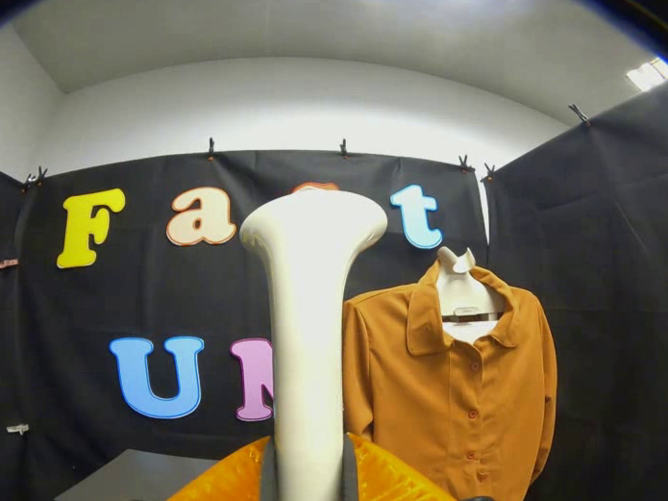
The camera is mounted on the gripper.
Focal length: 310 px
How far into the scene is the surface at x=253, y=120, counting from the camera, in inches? Around 46.5 in.
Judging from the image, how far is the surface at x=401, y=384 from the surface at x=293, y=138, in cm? Roughly 109.7 cm.
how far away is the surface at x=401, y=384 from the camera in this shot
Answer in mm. Roughly 436 mm.
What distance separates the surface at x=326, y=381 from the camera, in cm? That's 11.8 cm.
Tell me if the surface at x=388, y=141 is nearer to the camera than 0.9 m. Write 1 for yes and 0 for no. 0
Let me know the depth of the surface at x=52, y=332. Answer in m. The camera is 0.689 m from the surface at x=52, y=332.
